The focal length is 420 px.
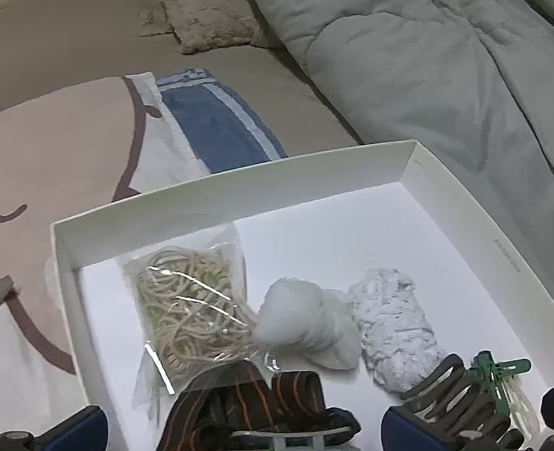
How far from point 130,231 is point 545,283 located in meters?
0.328

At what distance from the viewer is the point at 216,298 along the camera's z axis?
0.779 ft

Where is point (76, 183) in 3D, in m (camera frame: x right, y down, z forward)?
(-0.172, -0.043, 0.333)

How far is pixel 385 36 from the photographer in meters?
0.422

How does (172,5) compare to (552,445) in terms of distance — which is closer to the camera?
(552,445)

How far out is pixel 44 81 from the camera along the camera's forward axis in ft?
1.606

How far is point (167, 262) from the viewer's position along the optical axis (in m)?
0.251

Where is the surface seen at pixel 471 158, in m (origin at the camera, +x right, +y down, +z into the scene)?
(0.175, -0.067, 0.344)

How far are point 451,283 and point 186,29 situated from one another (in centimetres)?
48.7

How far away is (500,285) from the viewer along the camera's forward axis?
0.311 meters

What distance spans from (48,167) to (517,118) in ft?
1.411

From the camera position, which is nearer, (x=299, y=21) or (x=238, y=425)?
(x=238, y=425)

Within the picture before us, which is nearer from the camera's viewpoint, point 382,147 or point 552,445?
point 552,445

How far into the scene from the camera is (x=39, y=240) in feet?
0.966

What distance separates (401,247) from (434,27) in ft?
0.927

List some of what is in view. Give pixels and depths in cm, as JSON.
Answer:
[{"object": "white box", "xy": [439, 168], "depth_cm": 34.9}, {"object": "grey duvet", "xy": [439, 29], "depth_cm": 42.3}]

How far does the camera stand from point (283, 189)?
1.078ft

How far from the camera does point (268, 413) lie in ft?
0.616
